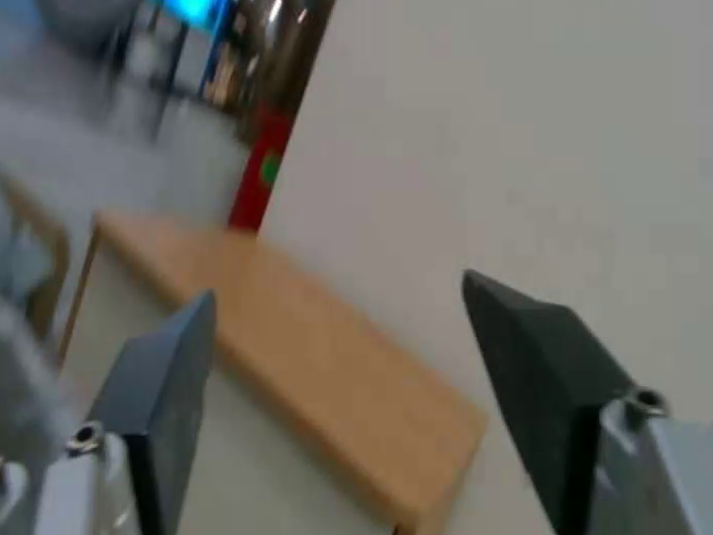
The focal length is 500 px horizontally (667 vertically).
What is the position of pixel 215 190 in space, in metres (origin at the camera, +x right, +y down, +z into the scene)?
(-0.335, -0.138, 1.154)

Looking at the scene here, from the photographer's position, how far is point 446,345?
725 mm

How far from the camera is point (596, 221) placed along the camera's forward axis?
0.65m

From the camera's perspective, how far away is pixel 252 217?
102.7 centimetres

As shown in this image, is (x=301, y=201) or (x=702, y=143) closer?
(x=702, y=143)

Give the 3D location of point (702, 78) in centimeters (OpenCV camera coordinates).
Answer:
(39.3, -16.3, 61.0)

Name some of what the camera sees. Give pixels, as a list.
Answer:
- table [305,335]

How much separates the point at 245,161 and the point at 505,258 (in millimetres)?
657

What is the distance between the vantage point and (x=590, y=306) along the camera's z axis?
2.152ft

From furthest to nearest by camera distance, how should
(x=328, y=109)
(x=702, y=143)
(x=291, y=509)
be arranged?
(x=328, y=109) → (x=702, y=143) → (x=291, y=509)

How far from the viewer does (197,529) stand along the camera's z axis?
472 mm

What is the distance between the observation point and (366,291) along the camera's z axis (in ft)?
2.53

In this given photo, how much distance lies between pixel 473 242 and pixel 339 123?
0.25m

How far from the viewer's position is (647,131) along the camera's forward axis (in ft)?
2.07

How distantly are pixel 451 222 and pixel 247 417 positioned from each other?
1.280 feet

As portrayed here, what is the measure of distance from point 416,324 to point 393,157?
0.620ft

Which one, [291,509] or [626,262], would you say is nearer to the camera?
[291,509]

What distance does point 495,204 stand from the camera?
0.70 metres
